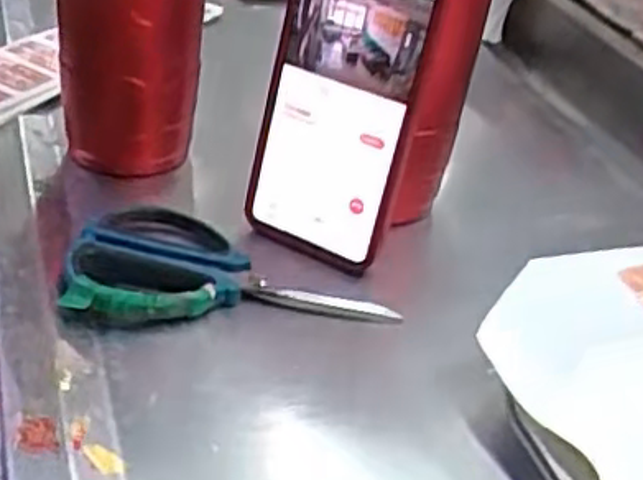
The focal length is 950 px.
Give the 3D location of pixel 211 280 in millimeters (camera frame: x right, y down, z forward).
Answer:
(-55, 20, 470)

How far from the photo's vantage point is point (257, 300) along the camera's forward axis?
18.80 inches

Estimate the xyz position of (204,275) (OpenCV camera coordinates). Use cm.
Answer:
(-5.9, 1.8, 47.8)

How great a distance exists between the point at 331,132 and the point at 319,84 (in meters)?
0.026

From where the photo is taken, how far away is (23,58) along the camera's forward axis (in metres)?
0.661

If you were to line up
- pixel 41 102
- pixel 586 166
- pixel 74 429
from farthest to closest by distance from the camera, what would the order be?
1. pixel 586 166
2. pixel 41 102
3. pixel 74 429

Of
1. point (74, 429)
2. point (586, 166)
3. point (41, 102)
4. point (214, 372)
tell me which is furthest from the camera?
point (586, 166)

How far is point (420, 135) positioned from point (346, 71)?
5.7cm

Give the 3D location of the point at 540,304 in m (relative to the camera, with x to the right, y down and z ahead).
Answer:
(0.102, 0.030, 0.446)

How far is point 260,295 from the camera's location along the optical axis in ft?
1.570

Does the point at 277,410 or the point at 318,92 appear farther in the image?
the point at 318,92

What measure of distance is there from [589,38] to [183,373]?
0.514m

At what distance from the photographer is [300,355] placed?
0.451m

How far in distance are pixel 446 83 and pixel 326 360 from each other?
6.47 inches

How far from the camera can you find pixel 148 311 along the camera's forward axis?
1.491 ft

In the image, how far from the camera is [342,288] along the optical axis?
1.623 feet

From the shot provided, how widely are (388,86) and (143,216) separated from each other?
0.490 ft

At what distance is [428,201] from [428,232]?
0.83 inches

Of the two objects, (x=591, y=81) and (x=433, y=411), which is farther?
(x=591, y=81)

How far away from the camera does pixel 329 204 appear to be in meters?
0.508

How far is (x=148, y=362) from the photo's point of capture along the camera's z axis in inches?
17.04

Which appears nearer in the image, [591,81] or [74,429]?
[74,429]

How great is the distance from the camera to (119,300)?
45.3cm
